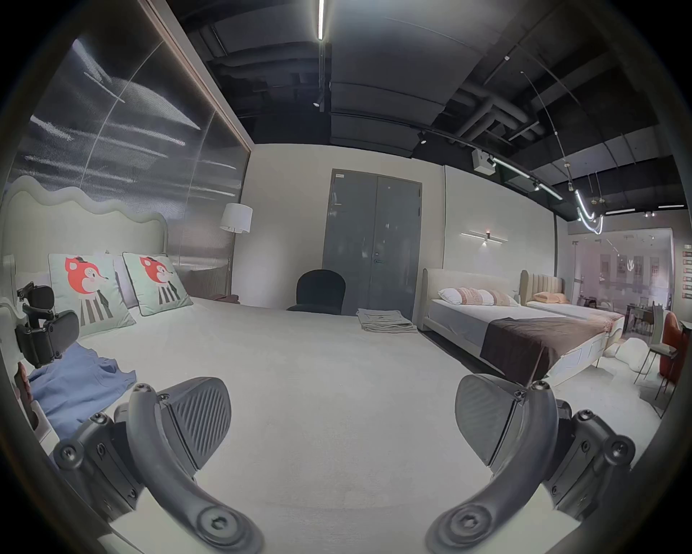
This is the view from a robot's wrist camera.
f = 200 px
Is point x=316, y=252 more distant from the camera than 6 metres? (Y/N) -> N.
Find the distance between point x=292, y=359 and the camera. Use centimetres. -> 63.2
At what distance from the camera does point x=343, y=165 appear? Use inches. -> 110.8
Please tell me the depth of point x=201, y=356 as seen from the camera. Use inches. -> 20.3
